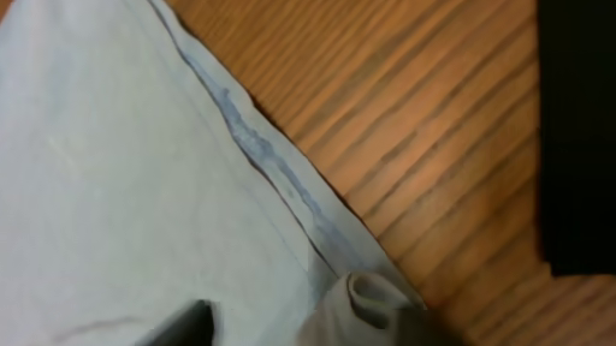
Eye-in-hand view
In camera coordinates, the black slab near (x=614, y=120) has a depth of 11.9 centimetres.
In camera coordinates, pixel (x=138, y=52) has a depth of 18.4 centimetres.
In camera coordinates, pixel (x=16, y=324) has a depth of 21.0 centimetres.
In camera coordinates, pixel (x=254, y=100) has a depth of 16.3 centimetres.
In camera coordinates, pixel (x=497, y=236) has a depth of 13.1 centimetres.
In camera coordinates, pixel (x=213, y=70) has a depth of 17.0 centimetres.
